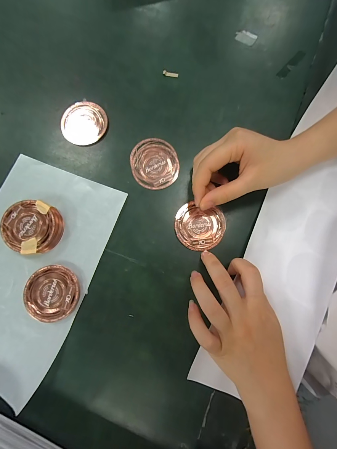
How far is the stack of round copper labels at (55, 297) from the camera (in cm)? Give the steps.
Edges: (51, 265), (51, 323)
True size ≈ 6.5 cm
Size in pixels = 323 - 265 = 58 px
Focal length ≈ 210 px
Depth = focal length · true size / size in pixels = 210 · 6.5 / 58 = 23.5 cm
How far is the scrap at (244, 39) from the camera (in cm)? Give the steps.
Edges: (235, 33), (255, 41)
True size ≈ 3.2 cm
Size in pixels = √((255 - 235)² + (41 - 33)²) = 22 px
Depth = focal length · true size / size in pixels = 210 · 3.2 / 22 = 30.5 cm
